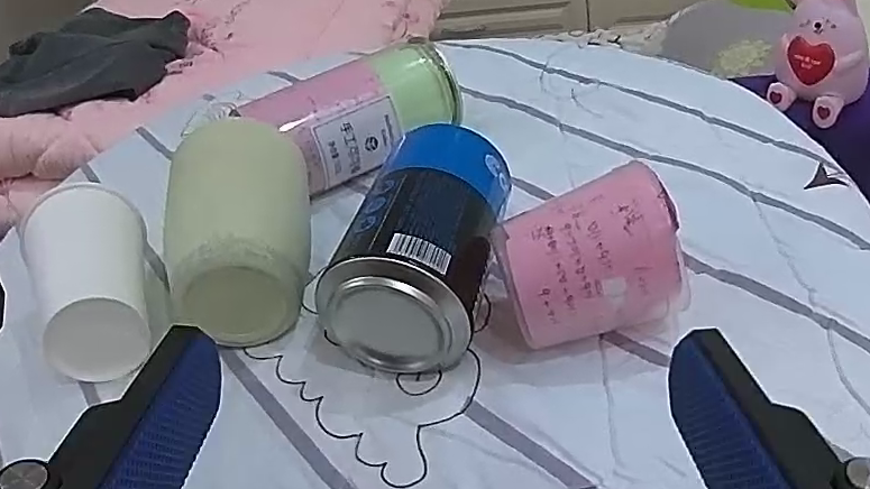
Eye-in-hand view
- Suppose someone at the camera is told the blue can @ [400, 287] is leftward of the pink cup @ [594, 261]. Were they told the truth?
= yes
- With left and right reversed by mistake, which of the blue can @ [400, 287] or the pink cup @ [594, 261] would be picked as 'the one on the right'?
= the blue can
